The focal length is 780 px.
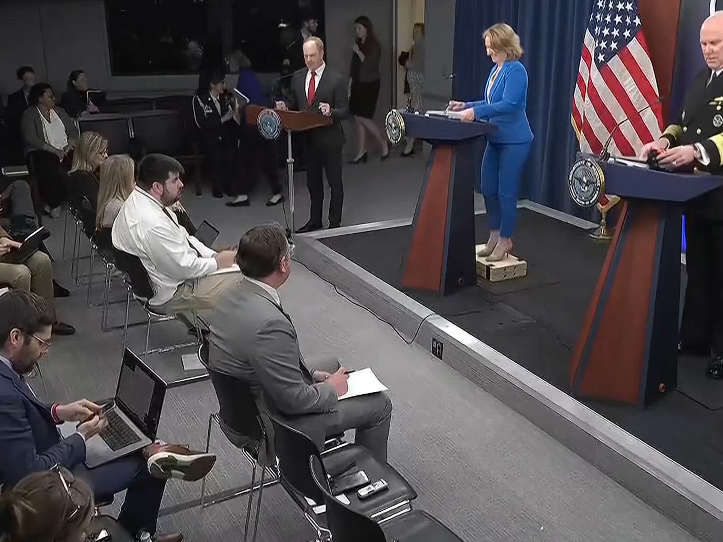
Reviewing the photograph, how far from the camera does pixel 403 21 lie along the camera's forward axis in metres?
10.9

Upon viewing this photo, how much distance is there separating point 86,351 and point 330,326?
60.4 inches

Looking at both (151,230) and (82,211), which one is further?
(82,211)

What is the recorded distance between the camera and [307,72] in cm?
648

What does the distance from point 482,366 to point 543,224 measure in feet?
9.50

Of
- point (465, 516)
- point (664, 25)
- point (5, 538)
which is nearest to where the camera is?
point (5, 538)

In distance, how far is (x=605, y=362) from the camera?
3.79 m

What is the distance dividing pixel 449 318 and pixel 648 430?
1.55 meters

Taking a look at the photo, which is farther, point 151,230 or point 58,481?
point 151,230

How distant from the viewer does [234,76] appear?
404 inches

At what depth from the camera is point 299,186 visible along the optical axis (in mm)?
9047

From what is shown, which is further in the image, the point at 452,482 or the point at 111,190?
the point at 111,190

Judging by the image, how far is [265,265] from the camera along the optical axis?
9.15ft

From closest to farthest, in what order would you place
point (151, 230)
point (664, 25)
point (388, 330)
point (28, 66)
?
point (151, 230) → point (388, 330) → point (664, 25) → point (28, 66)

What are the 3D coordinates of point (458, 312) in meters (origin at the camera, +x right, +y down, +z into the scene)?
(0.62, 0.26, 4.92)

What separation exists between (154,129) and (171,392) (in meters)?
5.42

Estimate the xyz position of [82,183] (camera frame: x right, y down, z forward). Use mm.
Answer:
(-1980, -622, 5531)

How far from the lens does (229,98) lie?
8.26m

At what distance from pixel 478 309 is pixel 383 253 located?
1295 millimetres

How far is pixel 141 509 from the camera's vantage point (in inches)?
111

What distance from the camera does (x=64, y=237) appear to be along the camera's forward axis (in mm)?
6476

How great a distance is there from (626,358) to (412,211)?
171 inches

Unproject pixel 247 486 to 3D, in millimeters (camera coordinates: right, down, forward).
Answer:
(-508, 956, 3454)
